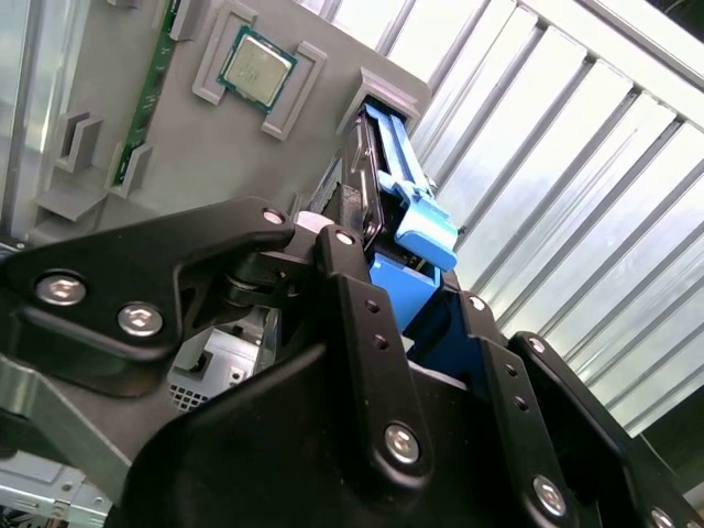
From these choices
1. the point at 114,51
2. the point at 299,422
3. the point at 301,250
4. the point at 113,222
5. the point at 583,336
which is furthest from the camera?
the point at 583,336

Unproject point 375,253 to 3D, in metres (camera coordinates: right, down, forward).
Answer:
(0.007, -0.002, 0.129)

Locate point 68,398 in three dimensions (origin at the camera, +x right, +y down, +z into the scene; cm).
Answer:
(-4.1, 2.0, 6.2)

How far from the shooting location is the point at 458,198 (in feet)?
1.060

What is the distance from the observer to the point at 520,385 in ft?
0.301

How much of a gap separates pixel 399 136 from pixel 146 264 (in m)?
0.153

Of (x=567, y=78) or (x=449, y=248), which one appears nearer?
(x=449, y=248)

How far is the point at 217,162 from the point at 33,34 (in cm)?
13.4

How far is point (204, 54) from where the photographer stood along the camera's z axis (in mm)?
260

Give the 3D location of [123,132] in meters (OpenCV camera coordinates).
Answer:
(-0.154, -0.087, 0.293)

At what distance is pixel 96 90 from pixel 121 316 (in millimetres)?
278

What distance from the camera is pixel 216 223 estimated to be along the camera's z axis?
0.317 feet

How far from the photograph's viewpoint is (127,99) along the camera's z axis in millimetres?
282

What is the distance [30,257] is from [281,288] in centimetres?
5.5

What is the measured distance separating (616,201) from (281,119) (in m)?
0.252

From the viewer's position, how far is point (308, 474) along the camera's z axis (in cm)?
6.0

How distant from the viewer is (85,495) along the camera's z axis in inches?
9.17

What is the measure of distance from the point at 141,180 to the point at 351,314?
275 mm

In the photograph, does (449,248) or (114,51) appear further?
(114,51)

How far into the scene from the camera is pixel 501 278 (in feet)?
1.169

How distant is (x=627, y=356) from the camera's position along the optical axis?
15.59 inches

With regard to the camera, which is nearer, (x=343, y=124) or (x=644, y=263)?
(x=343, y=124)

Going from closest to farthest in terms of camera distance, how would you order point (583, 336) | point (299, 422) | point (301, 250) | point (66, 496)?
point (299, 422) → point (301, 250) → point (66, 496) → point (583, 336)
